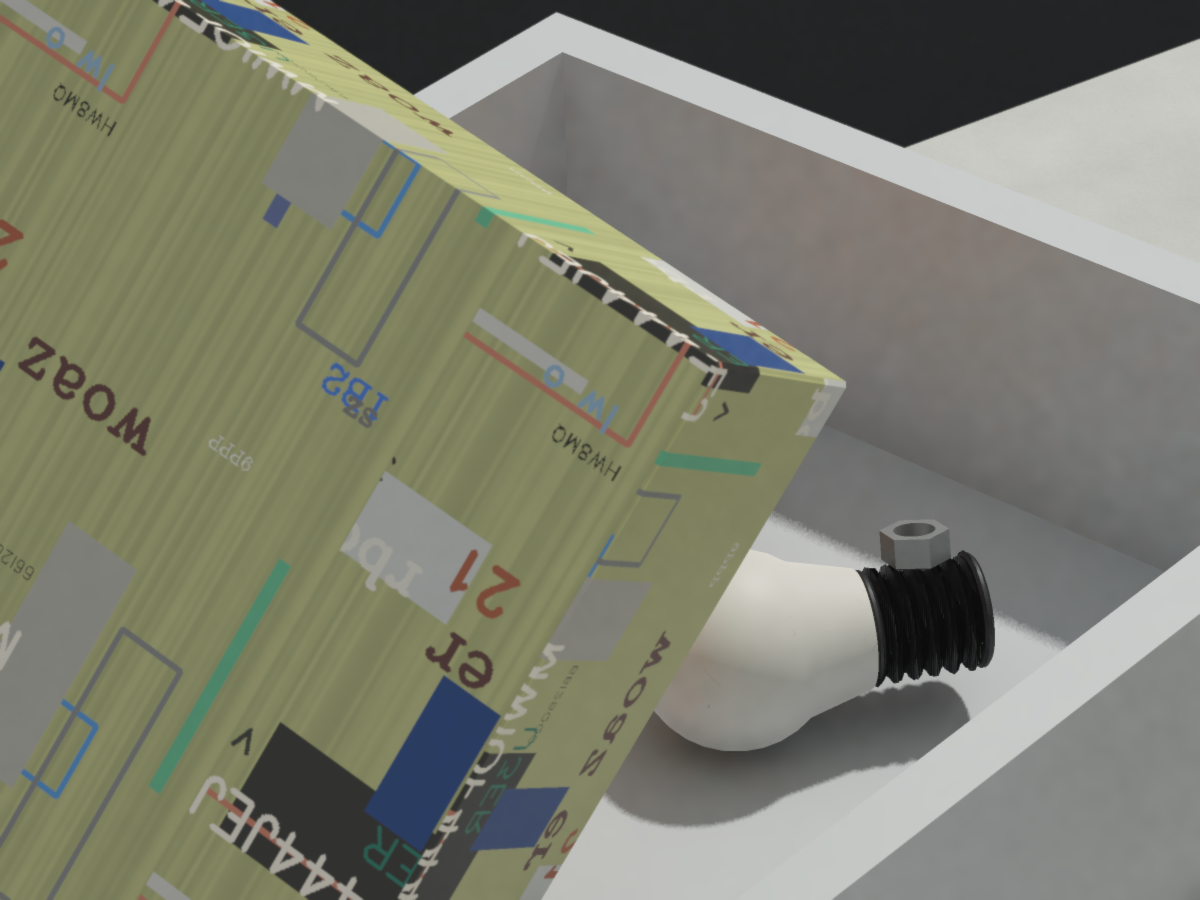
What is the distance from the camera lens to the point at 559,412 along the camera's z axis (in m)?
0.872

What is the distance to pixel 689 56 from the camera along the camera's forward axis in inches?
63.83

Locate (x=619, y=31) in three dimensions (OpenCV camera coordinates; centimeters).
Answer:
(0.6, -12.6, 160.0)

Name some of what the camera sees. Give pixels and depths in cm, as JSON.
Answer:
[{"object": "bulb", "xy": [821, 644], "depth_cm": 110.7}]

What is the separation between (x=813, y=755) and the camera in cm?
112.4

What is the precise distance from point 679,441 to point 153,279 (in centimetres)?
10.0

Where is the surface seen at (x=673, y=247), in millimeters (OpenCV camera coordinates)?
(17, -47, 1239)

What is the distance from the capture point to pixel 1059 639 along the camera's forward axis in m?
1.157

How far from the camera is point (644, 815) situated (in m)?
1.108

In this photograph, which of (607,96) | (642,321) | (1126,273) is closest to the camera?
(642,321)

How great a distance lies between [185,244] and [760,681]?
0.785ft

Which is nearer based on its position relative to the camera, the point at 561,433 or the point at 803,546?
the point at 561,433

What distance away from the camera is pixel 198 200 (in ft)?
2.954

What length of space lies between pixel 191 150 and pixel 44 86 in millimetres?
31

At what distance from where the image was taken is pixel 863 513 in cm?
120.0

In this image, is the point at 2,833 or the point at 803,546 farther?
the point at 803,546

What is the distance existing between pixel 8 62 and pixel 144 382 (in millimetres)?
62

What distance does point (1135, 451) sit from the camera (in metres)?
1.168
